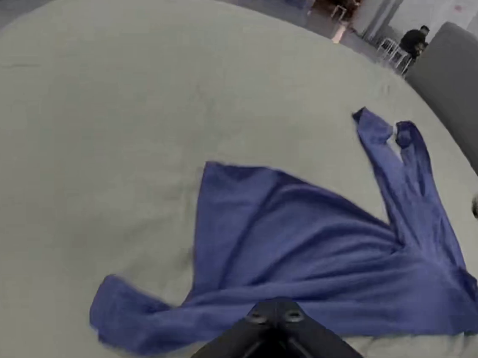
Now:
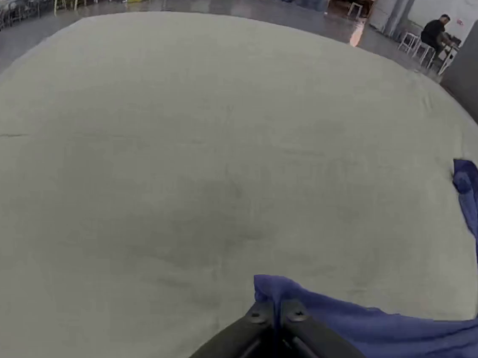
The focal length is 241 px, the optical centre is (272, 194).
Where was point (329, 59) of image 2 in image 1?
[299, 42]
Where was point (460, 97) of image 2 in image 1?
[421, 91]
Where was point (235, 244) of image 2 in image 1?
[203, 140]
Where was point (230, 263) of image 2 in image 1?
[197, 150]
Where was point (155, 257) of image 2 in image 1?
[139, 141]
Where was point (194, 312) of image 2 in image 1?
[164, 178]
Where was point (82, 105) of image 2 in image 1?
[86, 49]
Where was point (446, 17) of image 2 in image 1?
[426, 29]
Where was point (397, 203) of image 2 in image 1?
[341, 141]
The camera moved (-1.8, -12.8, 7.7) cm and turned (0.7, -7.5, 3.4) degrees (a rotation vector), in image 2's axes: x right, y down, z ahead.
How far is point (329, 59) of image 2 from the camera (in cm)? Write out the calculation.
Same point in image 1: (299, 42)
Lens distortion: too large to triangulate
Depth by eye ~ 73.5 cm
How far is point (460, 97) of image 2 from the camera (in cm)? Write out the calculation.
Same point in image 1: (421, 91)
Lens distortion: too large to triangulate
Depth by eye ~ 95.5 cm
